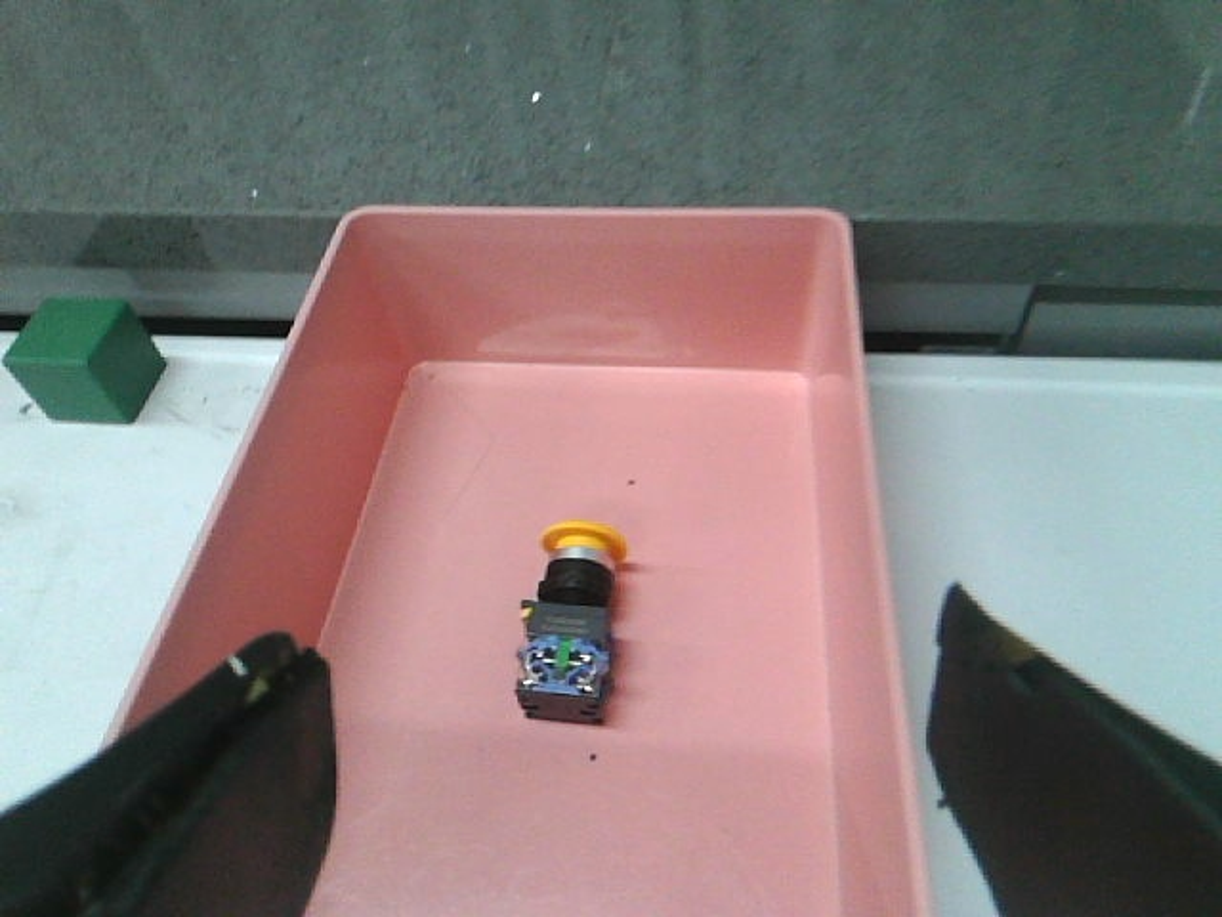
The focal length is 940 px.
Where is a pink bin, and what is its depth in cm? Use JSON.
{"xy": [499, 373], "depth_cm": 51.5}
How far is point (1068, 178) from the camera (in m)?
0.451
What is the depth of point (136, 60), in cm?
57.2
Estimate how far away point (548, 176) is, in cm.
47.7
